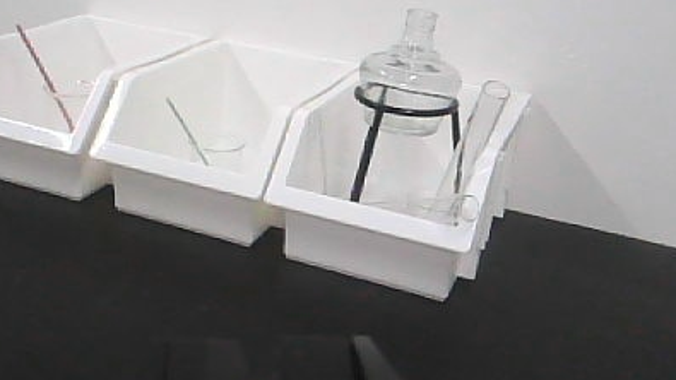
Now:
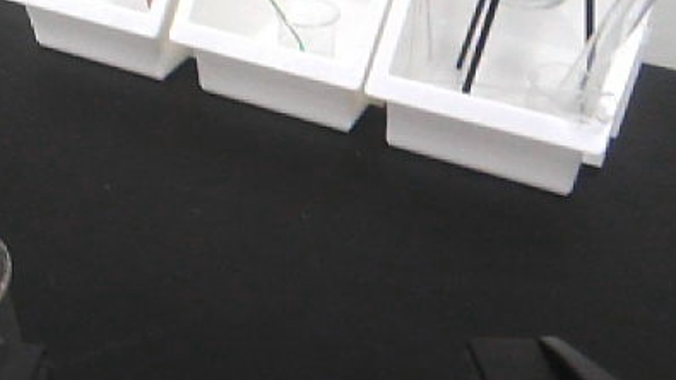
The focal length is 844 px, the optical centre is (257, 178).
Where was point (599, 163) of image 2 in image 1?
[472, 276]
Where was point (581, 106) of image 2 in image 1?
[450, 213]
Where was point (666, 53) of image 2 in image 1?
[529, 202]
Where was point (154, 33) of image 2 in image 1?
[76, 150]
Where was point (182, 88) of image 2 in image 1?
[99, 209]
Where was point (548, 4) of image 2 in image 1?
[422, 132]
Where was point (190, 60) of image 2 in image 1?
[108, 186]
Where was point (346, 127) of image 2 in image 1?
[248, 242]
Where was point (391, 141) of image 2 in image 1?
[288, 254]
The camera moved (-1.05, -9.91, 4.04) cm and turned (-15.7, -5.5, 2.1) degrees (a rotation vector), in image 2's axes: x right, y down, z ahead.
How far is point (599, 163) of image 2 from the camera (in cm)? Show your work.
Same point in image 1: (472, 276)
Lens distortion: small
Without the rotation = (472, 276) rotated by (15.7, 5.5, -2.1) degrees = (562, 33)
Shift in y = 33 - 163 = -130 px
Pixels from centre = 33 - 178 = -145 px
Depth = (focal length * move down - pixels from centre * move ahead) / shift = (844 * (-9.91) - (-145) * 4.04) / (-130) = (-8364.04 - (-585.8)) / (-130) = -7778.24 / (-130) = 59.8 cm
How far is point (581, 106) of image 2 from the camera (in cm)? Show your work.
Same point in image 1: (450, 213)
Lens distortion: small
Without the rotation = (450, 213) rotated by (15.7, 5.5, -2.1) degrees = (542, -34)
Shift in y = -34 - 106 = -140 px
Pixels from centre = -34 - 178 = -212 px
Depth = (focal length * move down - pixels from centre * move ahead) / shift = (844 * (-9.91) - (-212) * 4.04) / (-140) = (-8364.04 - (-856.48)) / (-140) = -7507.56 / (-140) = 53.6 cm
